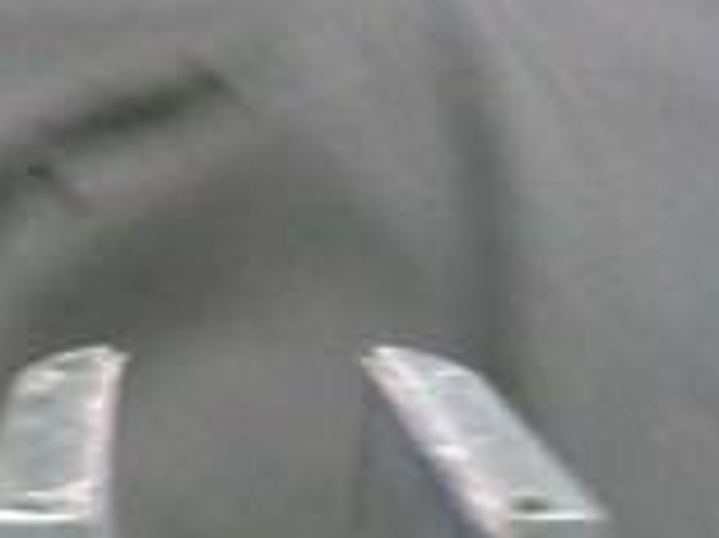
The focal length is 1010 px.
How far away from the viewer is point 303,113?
210mm

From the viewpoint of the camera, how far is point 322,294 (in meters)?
0.184

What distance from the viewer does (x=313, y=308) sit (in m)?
0.182

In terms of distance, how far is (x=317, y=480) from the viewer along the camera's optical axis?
0.162m

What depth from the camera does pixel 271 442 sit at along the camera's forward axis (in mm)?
164

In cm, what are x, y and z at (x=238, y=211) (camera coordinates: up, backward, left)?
(1.1, -19.2, 2.3)

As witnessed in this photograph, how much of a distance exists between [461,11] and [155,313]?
10.4 cm

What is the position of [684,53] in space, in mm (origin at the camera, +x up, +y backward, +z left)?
(46, -239, -67)

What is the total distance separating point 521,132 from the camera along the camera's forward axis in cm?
21.8

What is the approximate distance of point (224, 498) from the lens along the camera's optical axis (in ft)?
0.512

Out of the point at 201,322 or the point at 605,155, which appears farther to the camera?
the point at 605,155

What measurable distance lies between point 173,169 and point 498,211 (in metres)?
0.063

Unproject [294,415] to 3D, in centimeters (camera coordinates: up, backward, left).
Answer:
(-2.4, -16.8, 1.1)

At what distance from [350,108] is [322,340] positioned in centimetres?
5.7

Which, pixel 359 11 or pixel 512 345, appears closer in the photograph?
pixel 512 345

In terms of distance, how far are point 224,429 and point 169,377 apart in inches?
0.52

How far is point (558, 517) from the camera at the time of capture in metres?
0.076

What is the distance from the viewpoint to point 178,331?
0.566 feet

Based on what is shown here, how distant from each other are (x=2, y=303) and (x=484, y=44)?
0.119 meters

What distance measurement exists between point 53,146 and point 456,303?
82mm
